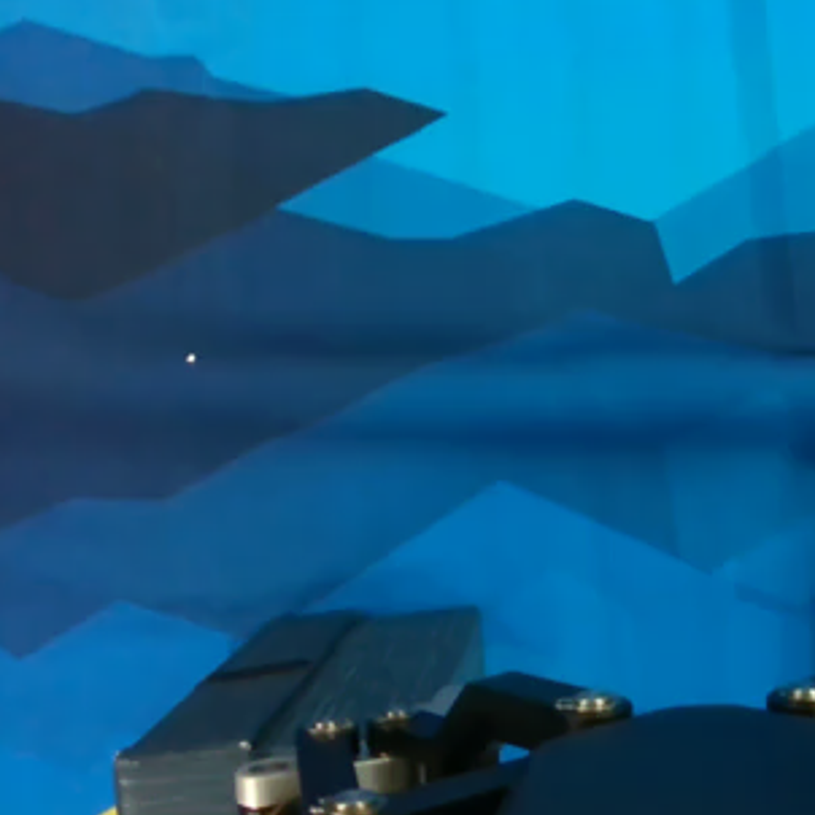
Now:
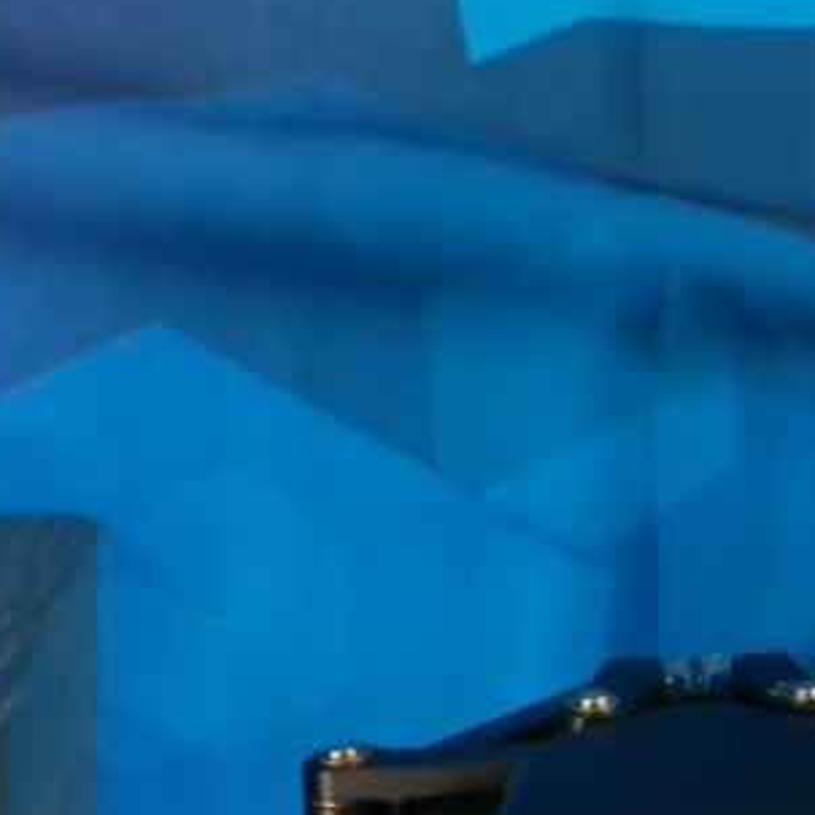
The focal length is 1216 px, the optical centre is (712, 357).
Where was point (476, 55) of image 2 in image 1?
[676, 279]
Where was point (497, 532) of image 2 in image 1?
[727, 600]
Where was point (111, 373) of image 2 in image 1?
[476, 517]
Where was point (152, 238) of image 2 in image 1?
[490, 430]
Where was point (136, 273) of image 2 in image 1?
[483, 453]
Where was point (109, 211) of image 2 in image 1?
[463, 417]
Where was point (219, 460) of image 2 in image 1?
[544, 565]
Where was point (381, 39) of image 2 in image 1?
[614, 279]
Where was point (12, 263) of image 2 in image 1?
[412, 456]
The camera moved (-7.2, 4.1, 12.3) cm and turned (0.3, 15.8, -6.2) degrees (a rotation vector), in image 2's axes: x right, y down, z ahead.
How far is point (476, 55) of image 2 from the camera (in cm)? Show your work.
In image 1: (676, 279)
Lens distortion: small
Without the rotation = (676, 279) rotated by (-0.3, -15.8, 6.2) degrees = (338, 260)
Shift in y = 260 - 55 = 205 px
Pixels from centre = 260 - 357 = -97 px
Depth = (focal length * move down - pixels from centre * move ahead) / shift = (1216 * 4.1 - (-97) * 12.3) / 205 = (4985.6 - (-1193.1)) / 205 = 6178.7 / 205 = 30.1 cm
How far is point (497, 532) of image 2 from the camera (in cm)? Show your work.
In image 1: (727, 600)
Lens distortion: small
Without the rotation = (727, 600) rotated by (-0.3, -15.8, 6.2) degrees = (356, 598)
Shift in x = 356 - 497 = -141 px
Pixels from centre = 356 - 712 = -356 px
Depth = (focal length * move right - pixels from centre * move ahead) / shift = (1216 * (-7.2) - (-356) * 12.3) / (-141) = (-8755.2 - (-4378.8)) / (-141) = -4376.4 / (-141) = 31.0 cm
